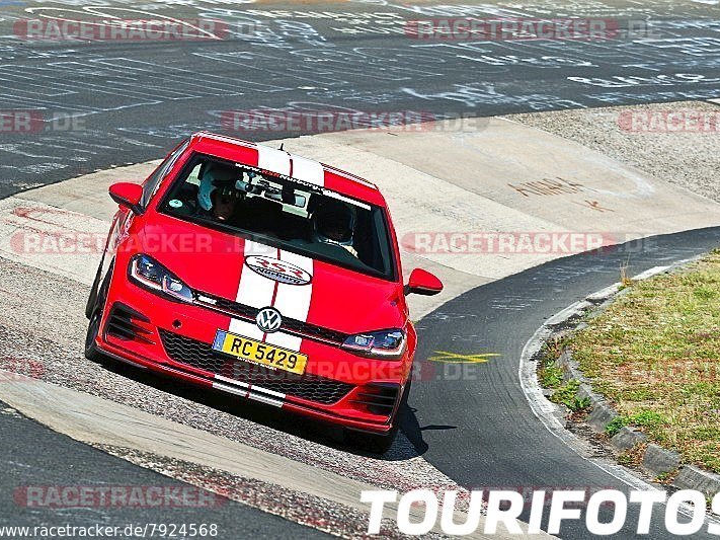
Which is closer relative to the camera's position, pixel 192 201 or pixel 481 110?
pixel 192 201

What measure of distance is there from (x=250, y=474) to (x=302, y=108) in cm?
3367

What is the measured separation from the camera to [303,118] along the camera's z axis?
45.8 m

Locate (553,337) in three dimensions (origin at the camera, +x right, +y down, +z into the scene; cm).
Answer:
(203, 71, 2709)

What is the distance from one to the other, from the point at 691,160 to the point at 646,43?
77.3 ft

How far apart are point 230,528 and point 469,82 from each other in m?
45.6

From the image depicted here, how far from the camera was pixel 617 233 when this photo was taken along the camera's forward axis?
40578mm

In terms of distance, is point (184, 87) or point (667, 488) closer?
point (667, 488)

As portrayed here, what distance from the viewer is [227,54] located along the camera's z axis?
56.1 meters

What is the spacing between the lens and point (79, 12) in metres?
60.3

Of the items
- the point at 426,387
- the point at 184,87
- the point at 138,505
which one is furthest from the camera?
the point at 184,87

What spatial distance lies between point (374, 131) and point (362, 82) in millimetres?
8410

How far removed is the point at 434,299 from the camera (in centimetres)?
3022

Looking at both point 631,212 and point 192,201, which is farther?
point 631,212

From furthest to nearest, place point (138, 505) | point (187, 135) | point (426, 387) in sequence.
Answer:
point (187, 135), point (426, 387), point (138, 505)

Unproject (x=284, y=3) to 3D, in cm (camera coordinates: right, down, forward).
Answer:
(-209, -734, 7112)

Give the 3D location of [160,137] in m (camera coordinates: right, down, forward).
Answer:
(-3.09, -2.06, 39.99)

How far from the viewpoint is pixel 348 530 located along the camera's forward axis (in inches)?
508

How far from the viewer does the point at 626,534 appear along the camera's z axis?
49.7 ft

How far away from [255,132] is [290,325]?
27.5 m

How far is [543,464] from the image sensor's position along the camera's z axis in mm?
18114

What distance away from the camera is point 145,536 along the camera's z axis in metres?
11.4

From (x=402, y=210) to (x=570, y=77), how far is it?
994 inches
